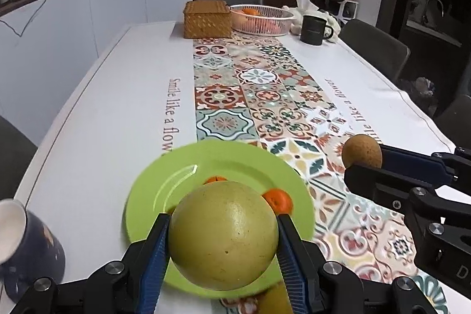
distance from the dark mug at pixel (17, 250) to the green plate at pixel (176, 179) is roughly 21.5cm
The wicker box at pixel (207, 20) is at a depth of 75.7cm.
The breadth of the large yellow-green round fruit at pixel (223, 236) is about 4.7cm.
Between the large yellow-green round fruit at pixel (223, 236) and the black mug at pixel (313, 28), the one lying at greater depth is the black mug.
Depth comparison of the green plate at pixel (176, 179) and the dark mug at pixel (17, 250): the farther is the green plate.
